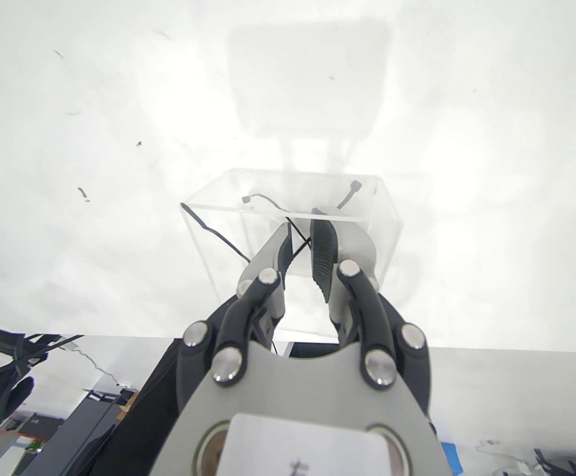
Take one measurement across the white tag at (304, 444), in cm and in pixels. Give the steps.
Actual span ≈ 3.6 cm
Endpoints: (224, 444), (386, 444)
Span in the image = 386 − 224 = 162 px
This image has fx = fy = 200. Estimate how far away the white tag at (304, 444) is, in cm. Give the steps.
Depth = focal length × actual span ÷ span in the image = 200 × 3.6 ÷ 162 = 4.4 cm
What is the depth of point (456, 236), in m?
0.124
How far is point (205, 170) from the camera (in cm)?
12.4
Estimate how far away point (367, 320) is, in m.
0.068
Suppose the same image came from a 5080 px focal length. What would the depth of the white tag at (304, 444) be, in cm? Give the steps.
Depth = focal length × actual span ÷ span in the image = 5080 × 3.6 ÷ 162 = 112.9 cm
